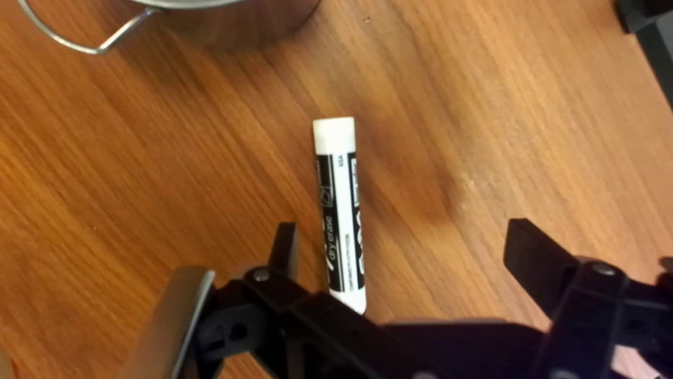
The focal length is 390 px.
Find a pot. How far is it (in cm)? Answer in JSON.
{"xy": [230, 24], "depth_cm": 13.9}
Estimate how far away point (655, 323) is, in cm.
10.4
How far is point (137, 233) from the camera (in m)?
0.188
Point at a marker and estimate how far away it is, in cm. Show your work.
Location: (333, 129)
Endpoints: (322, 218), (360, 215)
Apparent span = √((360 - 322)² + (218 - 215)²) = 38 px
Actual span ≈ 1.7 cm
Depth = focal length · actual span / apparent span = 390 · 1.7 / 38 = 17.4 cm
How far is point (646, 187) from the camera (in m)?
0.195
